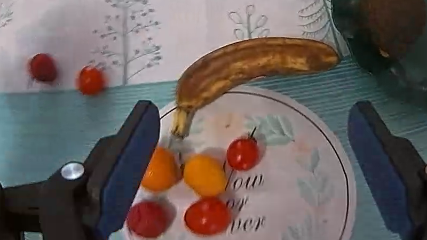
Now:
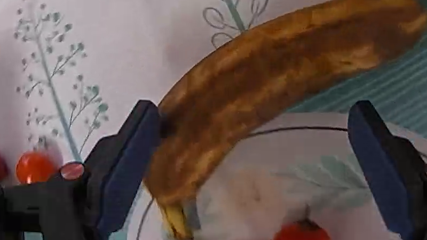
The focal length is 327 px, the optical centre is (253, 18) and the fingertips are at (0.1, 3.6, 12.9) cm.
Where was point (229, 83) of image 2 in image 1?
[242, 53]
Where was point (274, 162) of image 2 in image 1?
[244, 109]
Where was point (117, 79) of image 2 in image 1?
[174, 46]
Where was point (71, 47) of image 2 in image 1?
[149, 21]
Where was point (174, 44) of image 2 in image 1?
[214, 38]
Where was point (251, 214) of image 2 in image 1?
[220, 134]
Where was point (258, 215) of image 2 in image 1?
[224, 135]
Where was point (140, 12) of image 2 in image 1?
[201, 19]
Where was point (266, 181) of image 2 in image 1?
[237, 117]
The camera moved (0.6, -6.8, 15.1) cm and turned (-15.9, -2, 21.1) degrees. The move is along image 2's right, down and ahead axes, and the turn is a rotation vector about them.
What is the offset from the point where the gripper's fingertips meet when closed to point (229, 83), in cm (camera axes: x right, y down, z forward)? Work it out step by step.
Match in image 1: (242, 53)
Lens distortion: small
With the camera's turn undone = (242, 53) rotated by (15.9, 2, -21.1) degrees = (250, -37)
Parallax in y = -37 - 83 = -120 px
Pixels from centre = -37 - 18 = -55 px
Depth = (focal length · move down - pixels from centre · move ahead) / parallax = (327 · (-6.8) - (-55) · 15.1) / (-120) = (-2223.6 - (-830.5)) / (-120) = -1393.1 / (-120) = 11.6 cm
Right of the camera = (x - centre x) · depth / focal length = (229 - 253) · 11.6 / 327 = -0.9 cm
Down from the camera = (y - centre y) · depth / focal length = (83 - 18) · 11.6 / 327 = 2.3 cm
From the fingertips = (right, down, depth) - fingertips = (-0.9, 2.3, 11.6) - (0.1, 3.6, 12.9) = (-1.0, -1.3, -1.3) cm
Between the fingers? maybe
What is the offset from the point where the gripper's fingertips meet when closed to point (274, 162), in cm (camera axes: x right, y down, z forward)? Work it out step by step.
Match in image 1: (244, 109)
Lens distortion: large, but it mostly cancels out here
With the camera's turn undone = (244, 109) rotated by (15.9, 2, -21.1) degrees = (271, 13)
Parallax in y = 13 - 162 = -149 px
Pixels from centre = 13 - 18 = -5 px
Depth = (focal length · move down - pixels from centre · move ahead) / parallax = (327 · (-6.8) - (-5) · 15.1) / (-149) = (-2223.6 - (-75.5)) / (-149) = -2148.1 / (-149) = 14.4 cm
Right of the camera ≈ 1.0 cm
Down from the camera ≈ 6.9 cm
From the fingertips = (right, down, depth) - fingertips = (1.0, 6.9, 14.4) - (0.1, 3.6, 12.9) = (0.9, 3.3, 1.5) cm
Between the fingers? no
